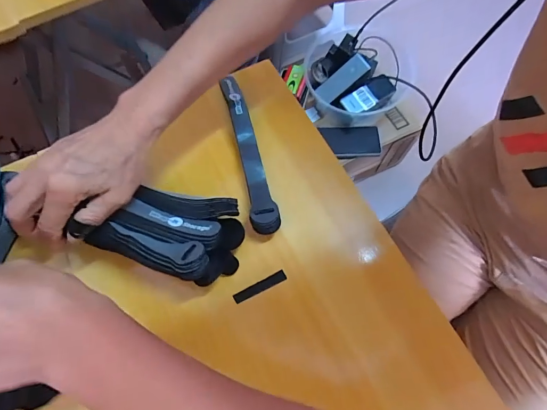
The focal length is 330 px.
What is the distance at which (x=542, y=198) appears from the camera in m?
0.246

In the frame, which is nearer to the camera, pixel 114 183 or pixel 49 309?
pixel 49 309

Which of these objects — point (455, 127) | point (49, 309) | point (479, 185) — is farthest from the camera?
point (455, 127)

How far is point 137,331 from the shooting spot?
0.184 meters

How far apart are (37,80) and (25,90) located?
48 millimetres

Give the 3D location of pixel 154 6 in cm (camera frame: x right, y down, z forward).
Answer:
(-33.2, -55.4, 92.0)

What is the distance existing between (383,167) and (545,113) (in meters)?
0.683

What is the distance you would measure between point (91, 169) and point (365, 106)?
62.2 cm

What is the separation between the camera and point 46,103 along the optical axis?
1098 millimetres

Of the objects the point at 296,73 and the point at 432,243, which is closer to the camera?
the point at 432,243

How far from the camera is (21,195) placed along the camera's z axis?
0.850 feet

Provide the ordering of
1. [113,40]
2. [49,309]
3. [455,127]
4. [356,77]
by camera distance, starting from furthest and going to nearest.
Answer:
1. [113,40]
2. [455,127]
3. [356,77]
4. [49,309]

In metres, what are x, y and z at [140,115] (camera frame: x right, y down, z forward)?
(-0.111, -0.075, 0.276)

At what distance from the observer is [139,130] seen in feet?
0.904

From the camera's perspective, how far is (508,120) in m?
0.249

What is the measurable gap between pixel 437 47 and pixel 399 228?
0.379m

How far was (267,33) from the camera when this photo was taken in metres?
0.305

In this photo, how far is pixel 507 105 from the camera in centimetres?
24.3

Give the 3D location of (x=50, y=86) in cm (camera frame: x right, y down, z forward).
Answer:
(-72.6, -38.6, 106.8)

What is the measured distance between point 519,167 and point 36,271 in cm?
34.3

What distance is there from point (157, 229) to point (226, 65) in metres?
0.163

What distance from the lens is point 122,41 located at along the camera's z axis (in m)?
1.024
